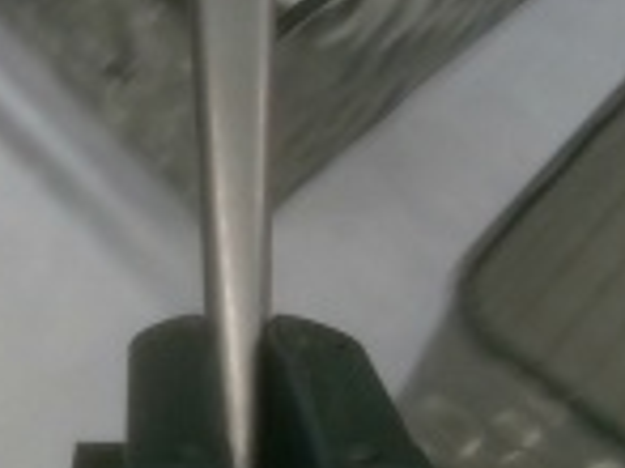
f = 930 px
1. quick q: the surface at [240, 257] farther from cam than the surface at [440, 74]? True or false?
false
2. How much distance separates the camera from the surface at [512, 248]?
Relative to the camera, the surface at [512, 248] sits at a depth of 24.1 cm.
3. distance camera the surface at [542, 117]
The range from the camera to the surface at [542, 117] is 25.9 cm.
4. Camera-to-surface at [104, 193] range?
Looking through the camera, the surface at [104, 193] is about 23.6 cm away.
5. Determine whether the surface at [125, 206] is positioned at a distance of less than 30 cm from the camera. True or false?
true
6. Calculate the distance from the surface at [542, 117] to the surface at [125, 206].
Going straight from the surface at [542, 117] to the surface at [125, 206] covers 11.1 cm.
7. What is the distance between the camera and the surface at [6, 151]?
The depth of the surface at [6, 151] is 23.9 cm.
